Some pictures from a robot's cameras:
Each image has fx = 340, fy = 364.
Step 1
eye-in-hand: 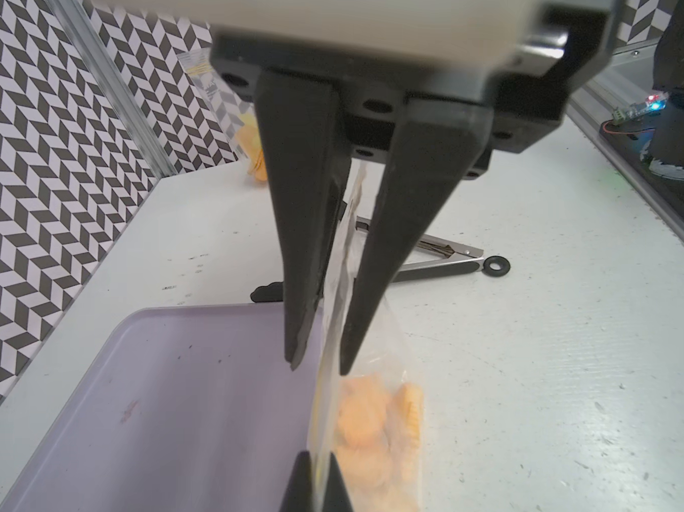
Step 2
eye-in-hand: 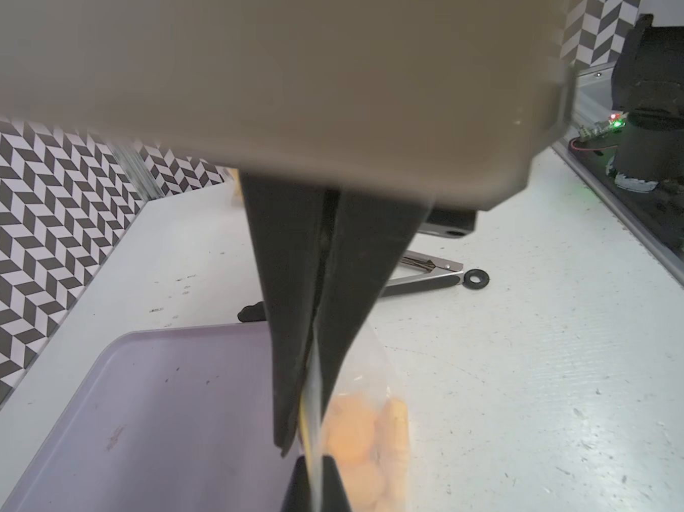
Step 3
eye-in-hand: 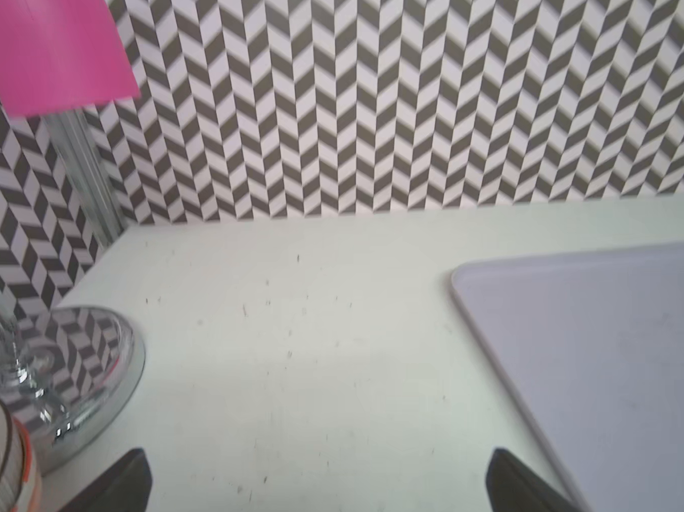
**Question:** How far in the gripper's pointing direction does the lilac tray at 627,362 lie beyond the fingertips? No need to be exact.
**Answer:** 13 centimetres

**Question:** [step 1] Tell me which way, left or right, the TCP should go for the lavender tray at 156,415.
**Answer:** left

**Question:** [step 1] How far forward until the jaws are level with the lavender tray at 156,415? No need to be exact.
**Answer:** 16 centimetres

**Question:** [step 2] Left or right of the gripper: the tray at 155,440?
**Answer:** left

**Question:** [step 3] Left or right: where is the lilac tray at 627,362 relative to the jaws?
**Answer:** right

